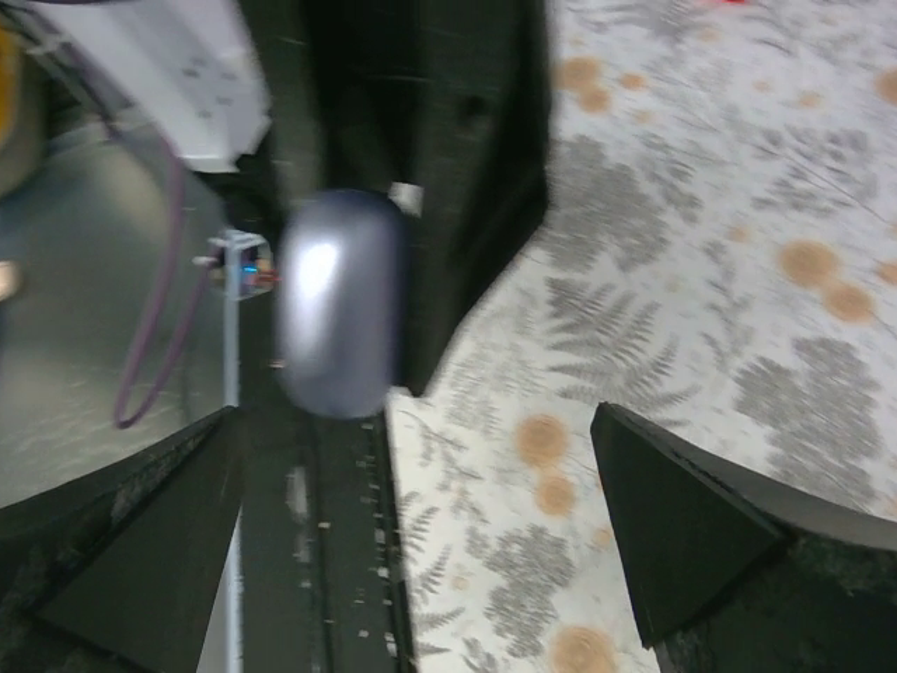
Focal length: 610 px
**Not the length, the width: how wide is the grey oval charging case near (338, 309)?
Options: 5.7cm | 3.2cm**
3.2cm

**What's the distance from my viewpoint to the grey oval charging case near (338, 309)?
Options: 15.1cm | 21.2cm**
15.1cm

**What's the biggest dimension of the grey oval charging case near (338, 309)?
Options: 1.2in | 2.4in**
2.4in

